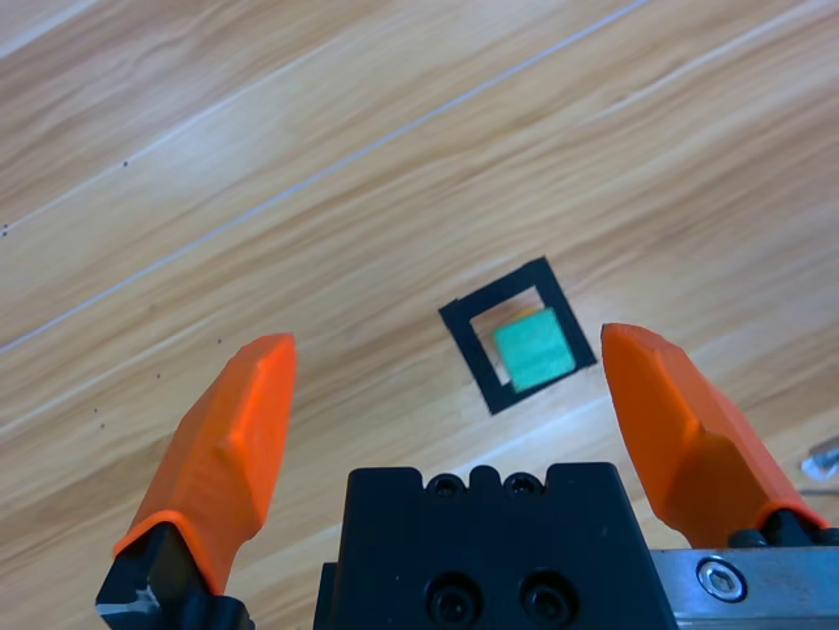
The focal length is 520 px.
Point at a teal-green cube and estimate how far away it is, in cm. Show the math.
Position in the image: (534, 348)
Opposite edges: (522, 319), (547, 381)
Apparent size = √((547 - 522)² + (381 - 319)²) = 67 px
Physical size ≈ 5.2 cm
Distance from the camera = focal length × physical size / apparent size = 520 × 5.2 / 67 = 40.4 cm
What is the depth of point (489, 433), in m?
0.447
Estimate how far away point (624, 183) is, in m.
0.436
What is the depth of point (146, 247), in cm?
47.1
